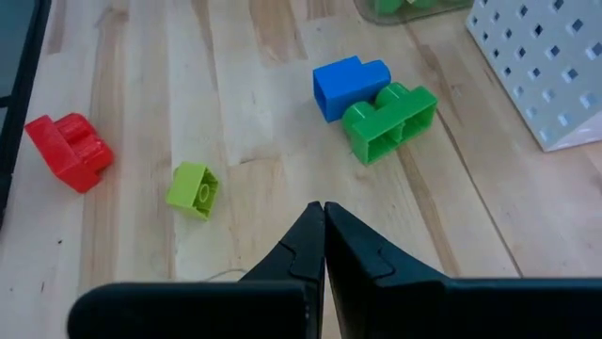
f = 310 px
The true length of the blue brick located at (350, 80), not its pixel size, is 5.9 cm.
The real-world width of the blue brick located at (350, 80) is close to 3.6 cm.
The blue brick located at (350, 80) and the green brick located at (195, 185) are 13.7 cm apart.
